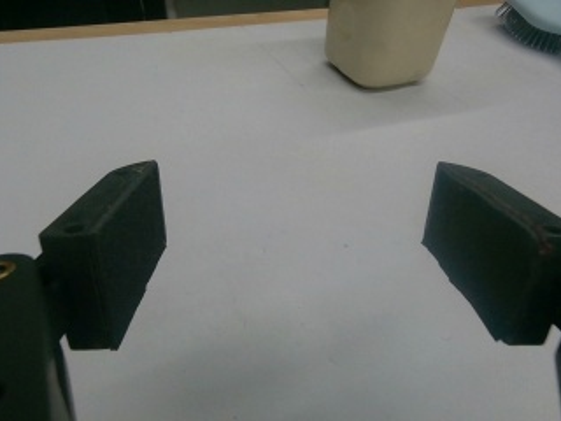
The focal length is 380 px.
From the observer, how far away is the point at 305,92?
1.036 feet

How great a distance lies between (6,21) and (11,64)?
4.821ft

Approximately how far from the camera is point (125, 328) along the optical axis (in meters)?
0.083

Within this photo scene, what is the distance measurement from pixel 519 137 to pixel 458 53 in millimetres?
163

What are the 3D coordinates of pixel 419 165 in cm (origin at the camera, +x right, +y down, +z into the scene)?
(9.2, -2.9, 25.1)

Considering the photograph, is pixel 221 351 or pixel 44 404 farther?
pixel 221 351

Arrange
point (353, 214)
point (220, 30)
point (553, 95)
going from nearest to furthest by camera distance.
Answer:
point (353, 214) < point (553, 95) < point (220, 30)

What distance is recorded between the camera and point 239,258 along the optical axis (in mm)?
182

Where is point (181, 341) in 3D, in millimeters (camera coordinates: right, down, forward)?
(-39, 52, 150)

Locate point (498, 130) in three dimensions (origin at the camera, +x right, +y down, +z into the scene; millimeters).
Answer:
(167, -61, 292)

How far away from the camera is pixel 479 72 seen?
372 millimetres

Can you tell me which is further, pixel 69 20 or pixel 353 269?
pixel 69 20

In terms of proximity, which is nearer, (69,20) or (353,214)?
(353,214)

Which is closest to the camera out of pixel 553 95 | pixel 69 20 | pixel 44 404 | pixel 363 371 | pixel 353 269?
pixel 44 404

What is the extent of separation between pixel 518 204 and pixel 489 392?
0.321ft

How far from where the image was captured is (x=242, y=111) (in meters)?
0.285

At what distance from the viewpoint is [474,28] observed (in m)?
0.470

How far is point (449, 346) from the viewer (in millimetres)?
158

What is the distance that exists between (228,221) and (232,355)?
7.3 cm

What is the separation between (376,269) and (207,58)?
0.866 feet

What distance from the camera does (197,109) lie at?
283 mm

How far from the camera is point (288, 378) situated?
14.3cm

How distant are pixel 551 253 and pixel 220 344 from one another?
0.387 feet
